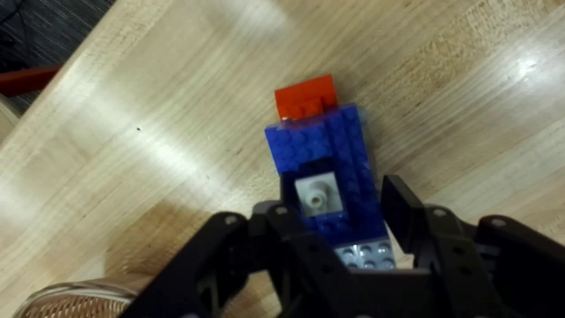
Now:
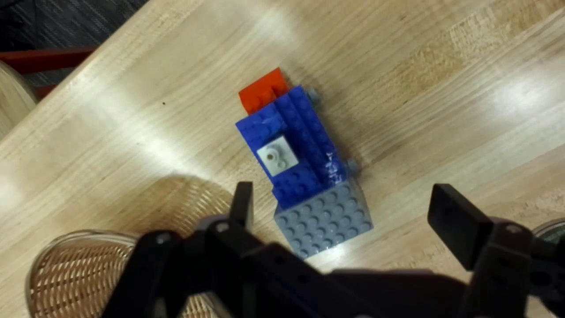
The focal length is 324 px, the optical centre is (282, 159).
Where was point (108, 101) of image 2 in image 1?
[77, 132]
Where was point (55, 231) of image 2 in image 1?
[42, 275]
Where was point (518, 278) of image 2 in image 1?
on the gripper
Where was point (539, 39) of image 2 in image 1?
out of view
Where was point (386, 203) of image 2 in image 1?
hidden
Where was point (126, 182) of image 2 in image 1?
[109, 218]
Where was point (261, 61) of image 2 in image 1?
[244, 71]
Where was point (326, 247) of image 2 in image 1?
hidden
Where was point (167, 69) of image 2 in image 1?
[138, 90]
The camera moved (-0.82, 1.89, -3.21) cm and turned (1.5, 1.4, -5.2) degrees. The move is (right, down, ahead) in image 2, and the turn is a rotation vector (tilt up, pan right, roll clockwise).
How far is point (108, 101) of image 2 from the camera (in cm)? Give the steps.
Same point in image 1: (77, 132)
Lens distortion: small
With the camera's turn undone = (77, 132) rotated by (-1.5, -1.4, 5.2) degrees = (69, 121)
Disparity in x = 69 - 108 = -39 px
Pixels from centre = 69 - 282 = -213 px
Depth = (focal length · move right - pixels from centre · move ahead) / disparity = (324 · (-0.82) - (-213) · (-3.21)) / (-39) = (-265.68 - 683.73) / (-39) = -949.41 / (-39) = 24.3 cm
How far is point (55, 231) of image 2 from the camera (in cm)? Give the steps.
Same point in image 1: (42, 275)
Lens distortion: small
With the camera's turn undone = (42, 275) rotated by (-1.5, -1.4, 5.2) degrees = (17, 264)
Disparity in x = 17 - 55 = -38 px
Pixels from centre = 17 - 282 = -265 px
Depth = (focal length · move right - pixels from centre · move ahead) / disparity = (324 · (-0.82) - (-265) · (-3.21)) / (-38) = (-265.68 - 850.65) / (-38) = -1116.33 / (-38) = 29.4 cm
